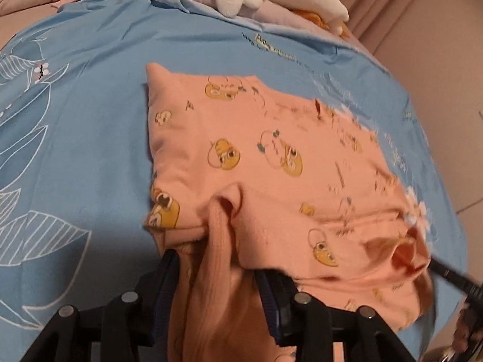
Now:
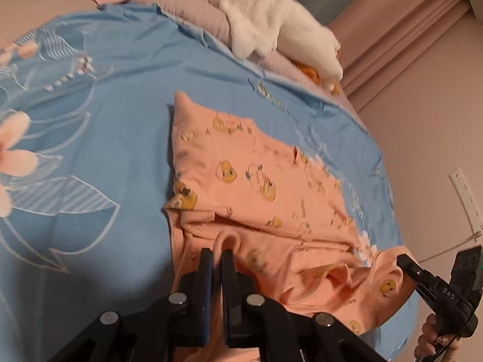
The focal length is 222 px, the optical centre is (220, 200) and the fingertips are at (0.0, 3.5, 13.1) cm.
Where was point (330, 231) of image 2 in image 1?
[376, 201]
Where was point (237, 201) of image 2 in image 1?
[247, 191]
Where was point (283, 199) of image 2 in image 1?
[312, 170]
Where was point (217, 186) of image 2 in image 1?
[213, 178]
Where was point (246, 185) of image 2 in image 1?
[259, 163]
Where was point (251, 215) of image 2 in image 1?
[272, 205]
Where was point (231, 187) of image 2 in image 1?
[235, 174]
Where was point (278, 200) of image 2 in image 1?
[306, 174]
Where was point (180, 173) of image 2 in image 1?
[156, 173]
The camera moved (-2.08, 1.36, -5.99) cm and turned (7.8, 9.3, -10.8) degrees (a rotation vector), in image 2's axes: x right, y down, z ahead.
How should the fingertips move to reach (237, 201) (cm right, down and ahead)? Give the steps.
In image 1: (247, 191)
Lens distortion: small
Corrected for the turn = (247, 191) rotated by (-7.8, -9.3, 10.8) degrees = (209, 223)
Shift in x = 209 - 237 = -28 px
Pixels from centre = 209 - 220 = -11 px
Depth = (focal length × move right - pixels from centre × move ahead) / shift = (222 × (-2.08) - (-11) × (-5.99)) / (-28) = (-461.76 - 65.89) / (-28) = -527.65 / (-28) = 18.8 cm
Right of the camera = (x - centre x) × depth / focal length = (237 - 220) × 18.8 / 222 = 1.4 cm
Down from the camera = (y - centre y) × depth / focal length = (201 - 200) × 18.8 / 222 = 0.1 cm
From the fingertips = (right, down, depth) - fingertips = (1.4, 0.1, 18.8) - (0.0, 3.5, 13.1) = (1.4, -3.4, 5.7) cm
Would closing now pinch that exact spot? no
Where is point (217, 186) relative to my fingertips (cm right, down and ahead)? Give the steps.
In image 1: (213, 178)
Lens distortion: small
Corrected for the turn = (213, 178) rotated by (-7.8, -9.3, 10.8) degrees = (178, 204)
Shift in x = 178 - 217 = -39 px
Pixels from centre = 178 - 220 = -42 px
Depth = (focal length × move right - pixels from centre × move ahead) / shift = (222 × (-2.08) - (-42) × (-5.99)) / (-39) = (-461.76 - 251.58) / (-39) = -713.34 / (-39) = 18.3 cm
Right of the camera = (x - centre x) × depth / focal length = (217 - 220) × 18.3 / 222 = -0.2 cm
Down from the camera = (y - centre y) × depth / focal length = (186 - 200) × 18.3 / 222 = -1.2 cm
From the fingertips = (right, down, depth) - fingertips = (-0.2, -1.2, 18.3) - (0.0, 3.5, 13.1) = (-0.2, -4.7, 5.2) cm
Would closing now pinch that exact spot? no
